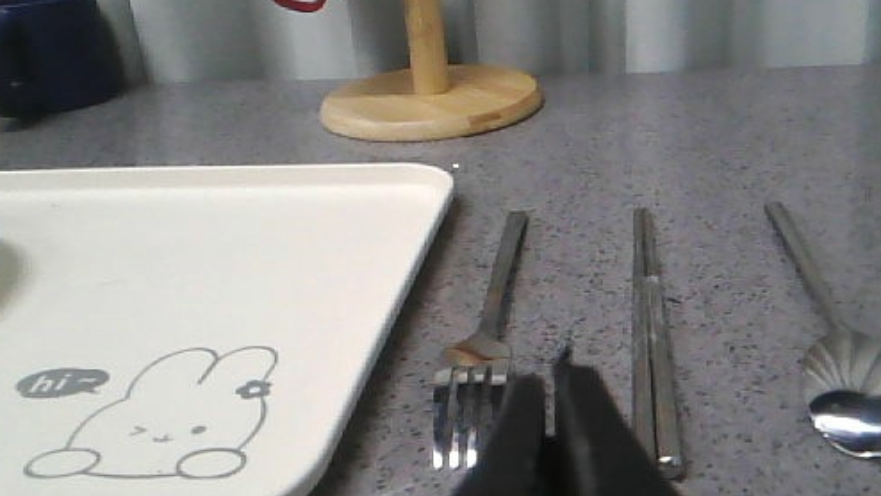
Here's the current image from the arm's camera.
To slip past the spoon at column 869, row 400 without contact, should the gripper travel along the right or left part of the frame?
left
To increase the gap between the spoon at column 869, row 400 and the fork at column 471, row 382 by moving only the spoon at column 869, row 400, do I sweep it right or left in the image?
right
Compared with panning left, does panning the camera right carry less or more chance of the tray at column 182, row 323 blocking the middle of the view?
less
